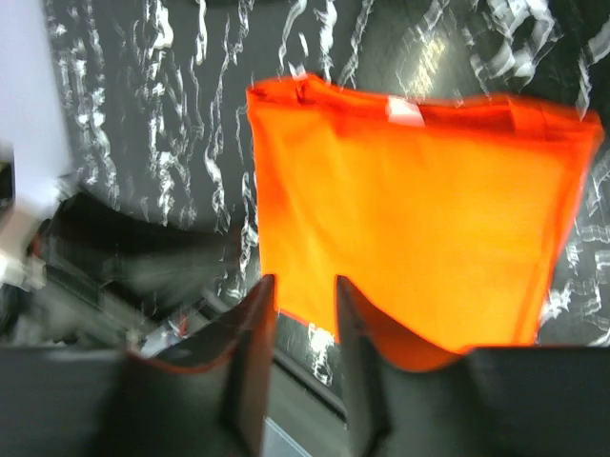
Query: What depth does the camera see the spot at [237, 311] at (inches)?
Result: 4 in
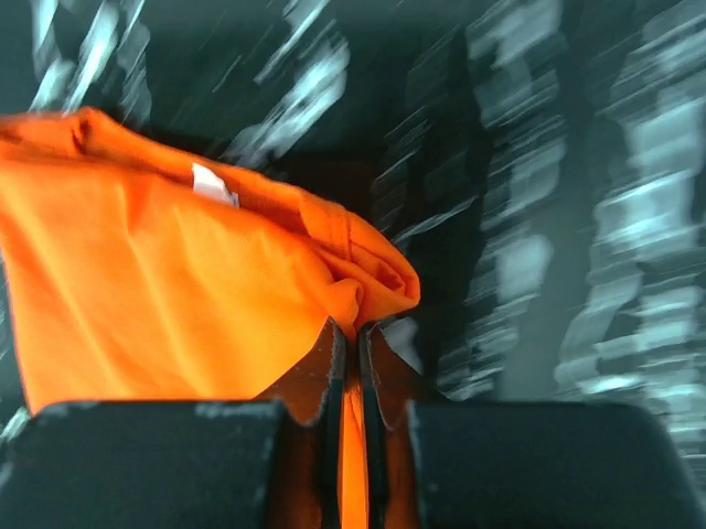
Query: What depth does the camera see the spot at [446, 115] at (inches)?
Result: 7 in
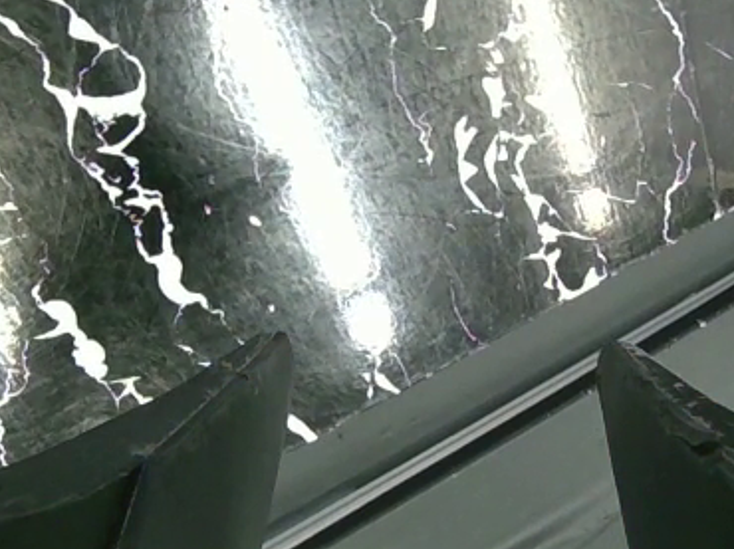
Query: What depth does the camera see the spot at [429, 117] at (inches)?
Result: 10 in
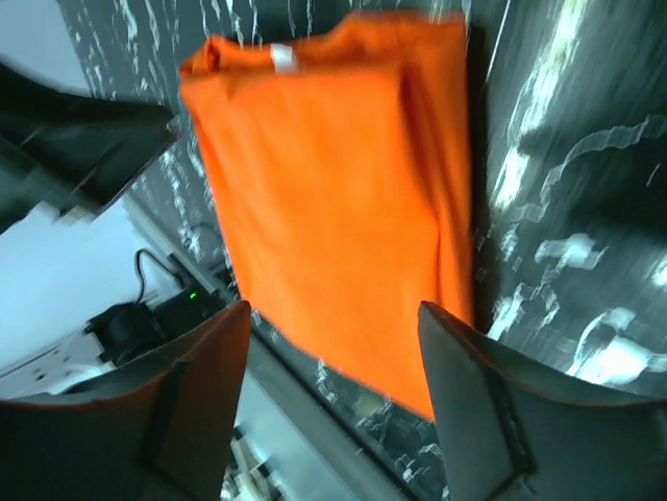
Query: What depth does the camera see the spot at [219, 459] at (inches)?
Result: 4 in
